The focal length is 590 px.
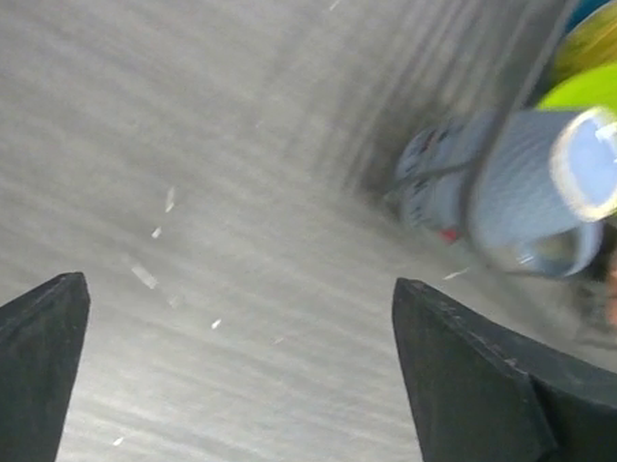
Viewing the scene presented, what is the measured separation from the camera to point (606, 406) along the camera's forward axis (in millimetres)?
73

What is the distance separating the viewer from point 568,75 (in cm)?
33.0

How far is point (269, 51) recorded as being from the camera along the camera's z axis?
0.310 metres

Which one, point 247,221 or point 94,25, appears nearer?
point 94,25

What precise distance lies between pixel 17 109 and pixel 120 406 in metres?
0.147

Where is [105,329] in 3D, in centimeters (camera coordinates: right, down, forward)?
(-9.6, 4.7, 27.2)

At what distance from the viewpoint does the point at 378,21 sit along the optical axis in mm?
341

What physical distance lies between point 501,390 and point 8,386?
8.1 centimetres

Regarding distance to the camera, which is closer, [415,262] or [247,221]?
[247,221]

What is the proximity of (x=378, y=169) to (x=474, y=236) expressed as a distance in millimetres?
98

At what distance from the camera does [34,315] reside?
0.111 meters

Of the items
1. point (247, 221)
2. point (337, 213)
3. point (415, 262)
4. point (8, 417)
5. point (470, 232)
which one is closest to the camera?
point (8, 417)

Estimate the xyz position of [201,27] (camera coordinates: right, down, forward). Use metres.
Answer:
(-0.054, -0.103, 0.292)

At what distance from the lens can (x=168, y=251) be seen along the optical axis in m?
0.286

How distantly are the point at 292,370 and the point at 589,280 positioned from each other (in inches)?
8.69

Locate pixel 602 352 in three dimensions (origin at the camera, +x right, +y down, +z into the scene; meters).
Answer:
(0.201, 0.084, 0.429)

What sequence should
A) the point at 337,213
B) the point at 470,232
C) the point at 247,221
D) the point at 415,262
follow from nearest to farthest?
the point at 470,232 → the point at 247,221 → the point at 337,213 → the point at 415,262

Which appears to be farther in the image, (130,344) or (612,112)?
(612,112)

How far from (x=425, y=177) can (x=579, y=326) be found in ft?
0.660

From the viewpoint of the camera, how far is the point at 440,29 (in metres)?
0.362

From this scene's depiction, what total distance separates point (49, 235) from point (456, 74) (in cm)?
25.4

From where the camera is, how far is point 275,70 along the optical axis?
311 mm

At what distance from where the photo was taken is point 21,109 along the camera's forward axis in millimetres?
253
